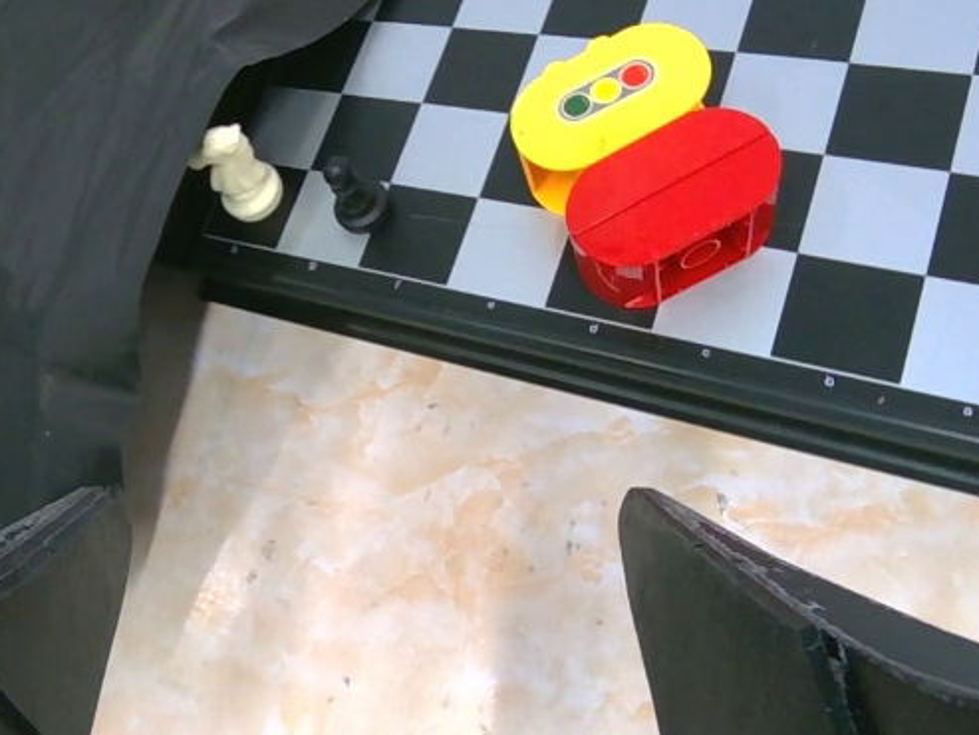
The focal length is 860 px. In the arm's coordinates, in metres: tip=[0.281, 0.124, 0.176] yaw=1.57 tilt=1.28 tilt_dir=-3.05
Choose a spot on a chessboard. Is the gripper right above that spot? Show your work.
Chessboard: at (906, 346)
Going straight down, the gripper lands at: (528, 625)
Offset right in the image ≈ 0.123 m
Offset up in the image ≈ 0.067 m
Image right, in the arm's axes = (cos(yaw), sin(yaw)) = (cos(1.57), sin(1.57)) = (0.001, 1.000)
Image up, in the arm's axes = (-sin(yaw), cos(yaw)) = (-1.000, 0.001)
Move = offset right × image right + offset up × image up = 0.123 × (0.001, 1.000) + 0.067 × (-1.000, 0.001) = (-0.067, 0.123) m
New position = tip + move = (0.281, 0.124) + (-0.067, 0.123) = (0.214, 0.247) m
Distance to move = √((-0.067)² + 0.123²) = 0.140 m
Lined up (within 0.02 m)? 0.140 ≥ 0.02, so no
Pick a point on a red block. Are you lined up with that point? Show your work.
Red block: at (672, 201)
Going straight down, the gripper lands at: (528, 625)
Offset right in the image ≈ 0.063 m
Offset up in the image ≈ 0.108 m
Image right, in the arm's axes = (cos(yaw), sin(yaw)) = (cos(1.57), sin(1.57)) = (0.001, 1.000)
Image up, in the arm's axes = (-sin(yaw), cos(yaw)) = (-1.000, 0.001)
Move = offset right × image right + offset up × image up = 0.063 × (0.001, 1.000) + 0.108 × (-1.000, 0.001) = (-0.108, 0.063) m
New position = tip + move = (0.281, 0.124) + (-0.108, 0.063) = (0.173, 0.187) m
Distance to move = √((-0.108)² + 0.063²) = 0.125 m
Lined up (within 0.02 m)? 0.125 ≥ 0.02, so no
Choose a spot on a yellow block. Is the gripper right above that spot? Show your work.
Yellow block: at (608, 94)
Going straight down, the gripper lands at: (528, 625)
Offset right in the image ≈ 0.049 m
Offset up in the image ≈ 0.148 m
Image right, in the arm's axes = (cos(yaw), sin(yaw)) = (cos(1.57), sin(1.57)) = (0.001, 1.000)
Image up, in the arm's axes = (-sin(yaw), cos(yaw)) = (-1.000, 0.001)
Move = offset right × image right + offset up × image up = 0.049 × (0.001, 1.000) + 0.148 × (-1.000, 0.001) = (-0.148, 0.049) m
New position = tip + move = (0.281, 0.124) + (-0.148, 0.049) = (0.133, 0.173) m
Distance to move = √((-0.148)² + 0.049²) = 0.156 m
Lined up (within 0.02 m)? 0.156 ≥ 0.02, so no
